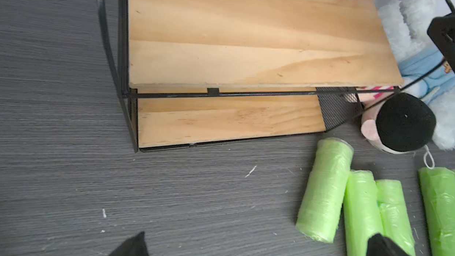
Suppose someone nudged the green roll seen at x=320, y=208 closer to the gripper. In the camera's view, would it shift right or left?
Left.
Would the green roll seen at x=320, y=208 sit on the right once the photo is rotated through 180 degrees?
No.
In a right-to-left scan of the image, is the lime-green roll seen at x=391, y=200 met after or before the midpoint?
Before.
